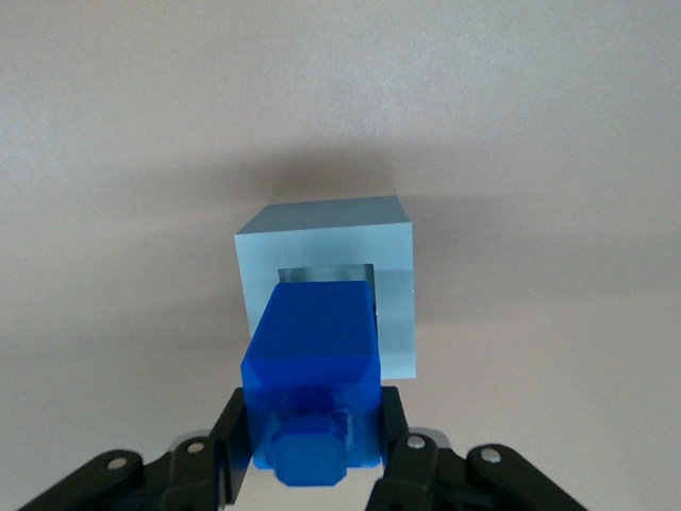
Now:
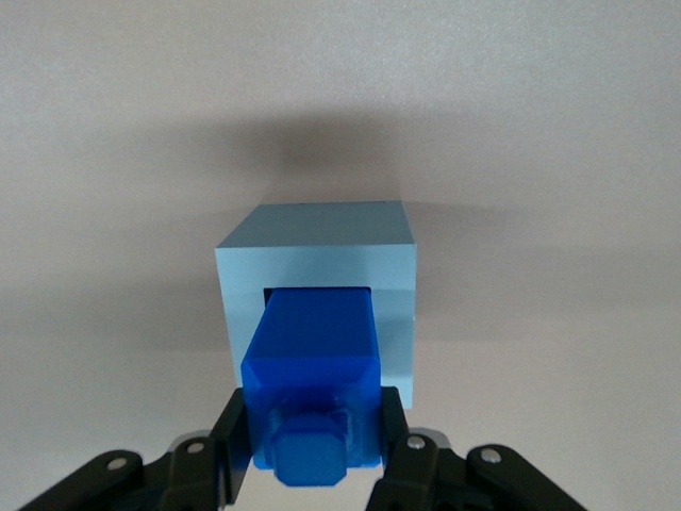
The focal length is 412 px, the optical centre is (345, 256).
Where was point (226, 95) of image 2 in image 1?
[235, 109]
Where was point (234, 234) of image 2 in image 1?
[249, 224]
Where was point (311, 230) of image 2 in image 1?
[317, 219]
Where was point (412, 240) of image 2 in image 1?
[408, 219]
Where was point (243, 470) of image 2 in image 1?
on the gripper
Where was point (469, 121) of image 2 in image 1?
[453, 120]
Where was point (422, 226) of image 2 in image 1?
[417, 217]
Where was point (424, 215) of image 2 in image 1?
[418, 207]
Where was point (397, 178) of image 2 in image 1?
[391, 174]
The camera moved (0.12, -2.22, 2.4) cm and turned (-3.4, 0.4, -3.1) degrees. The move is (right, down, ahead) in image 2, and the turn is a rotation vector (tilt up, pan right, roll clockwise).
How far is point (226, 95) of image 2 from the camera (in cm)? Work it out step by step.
Same point in image 1: (235, 109)
Lens distortion: small
Corrected for the turn = (235, 109) rotated by (3.4, -0.4, 3.1) degrees = (238, 74)
Parallax in y = 74 − 95 = -21 px
Pixels from centre = 74 − 256 = -182 px
Depth = (focal length × move down − pixels from centre × move ahead) / parallax = (412 × (-2.22) − (-182) × 2.4) / (-21) = (-914.64 − (-436.8)) / (-21) = -477.84 / (-21) = 22.8 cm
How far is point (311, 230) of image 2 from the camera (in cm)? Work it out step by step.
Same point in image 1: (317, 219)
Lens distortion: small
Corrected for the turn = (317, 219) rotated by (3.4, -0.4, 3.1) degrees = (317, 193)
Parallax in y = 193 − 230 = -37 px
Pixels from centre = 193 − 256 = -63 px
Depth = (focal length × move down − pixels from centre × move ahead) / parallax = (412 × (-2.22) − (-63) × 2.4) / (-37) = (-914.64 − (-151.2)) / (-37) = -763.44 / (-37) = 20.6 cm
